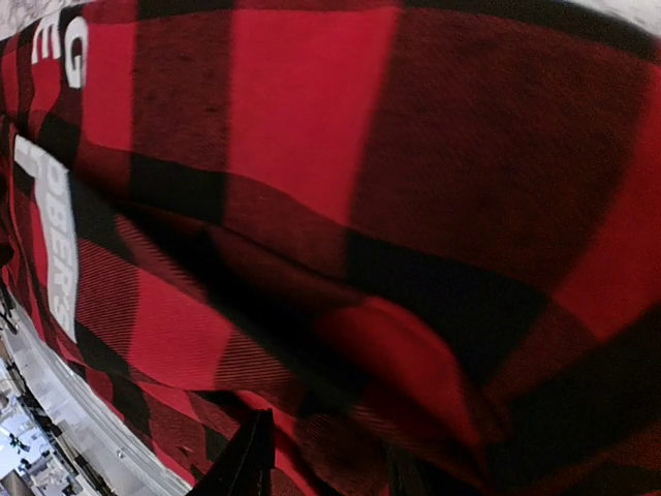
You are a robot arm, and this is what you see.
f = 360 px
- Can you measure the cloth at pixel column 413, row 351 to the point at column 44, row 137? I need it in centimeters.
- ~16.0 centimeters.
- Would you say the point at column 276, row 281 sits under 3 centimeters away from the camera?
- No.
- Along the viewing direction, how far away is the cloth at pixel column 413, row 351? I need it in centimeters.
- ~6.3 centimeters.
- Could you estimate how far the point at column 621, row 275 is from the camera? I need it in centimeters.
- ~4.0 centimeters.
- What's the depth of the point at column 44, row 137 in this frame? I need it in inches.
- ~4.6 inches.
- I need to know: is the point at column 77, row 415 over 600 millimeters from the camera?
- No.
